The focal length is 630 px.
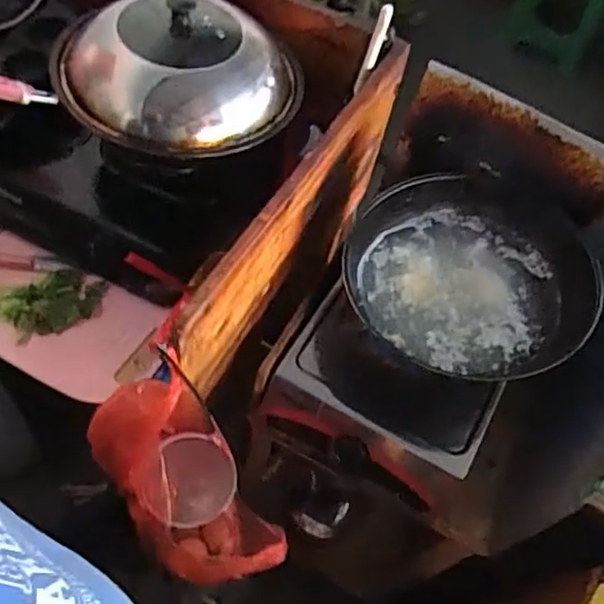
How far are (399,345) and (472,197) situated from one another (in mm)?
250

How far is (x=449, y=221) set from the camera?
91.2cm

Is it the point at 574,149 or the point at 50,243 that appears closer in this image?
the point at 574,149

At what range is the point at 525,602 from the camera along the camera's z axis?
1224mm

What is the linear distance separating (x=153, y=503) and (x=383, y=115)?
62.3 cm

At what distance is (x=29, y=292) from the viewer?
900 mm

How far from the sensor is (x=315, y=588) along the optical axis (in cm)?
135.2

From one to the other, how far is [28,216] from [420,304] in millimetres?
589

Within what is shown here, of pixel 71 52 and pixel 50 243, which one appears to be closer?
pixel 71 52

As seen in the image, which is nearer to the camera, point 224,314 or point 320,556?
point 224,314

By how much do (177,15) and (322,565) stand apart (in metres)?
1.104

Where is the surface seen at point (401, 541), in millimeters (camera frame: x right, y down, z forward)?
(216, 522, 1334)

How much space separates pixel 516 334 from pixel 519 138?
9.72 inches

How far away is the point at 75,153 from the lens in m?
0.940

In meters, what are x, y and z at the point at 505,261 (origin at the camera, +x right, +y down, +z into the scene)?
(0.279, -0.052, 0.902)

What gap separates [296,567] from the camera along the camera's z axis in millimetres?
1361

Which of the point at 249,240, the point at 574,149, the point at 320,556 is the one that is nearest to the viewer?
the point at 249,240

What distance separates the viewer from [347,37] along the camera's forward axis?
997 mm

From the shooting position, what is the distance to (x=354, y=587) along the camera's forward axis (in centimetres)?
134.5

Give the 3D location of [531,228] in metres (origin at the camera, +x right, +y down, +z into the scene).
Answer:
(0.310, -0.096, 0.893)

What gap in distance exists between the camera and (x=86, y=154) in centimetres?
94.0

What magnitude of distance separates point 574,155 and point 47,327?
73.0 cm

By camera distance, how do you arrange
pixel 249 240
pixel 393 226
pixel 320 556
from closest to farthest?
pixel 249 240, pixel 393 226, pixel 320 556
